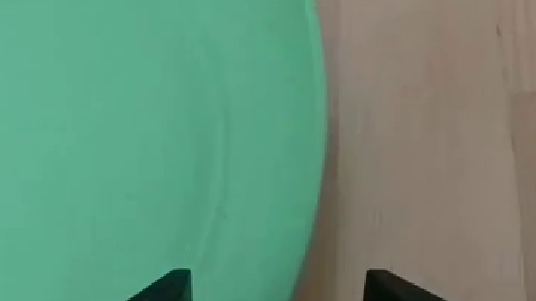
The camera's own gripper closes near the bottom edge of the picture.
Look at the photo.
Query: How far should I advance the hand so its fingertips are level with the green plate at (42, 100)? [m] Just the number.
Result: 0.067
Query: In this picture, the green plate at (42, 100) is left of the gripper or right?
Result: left
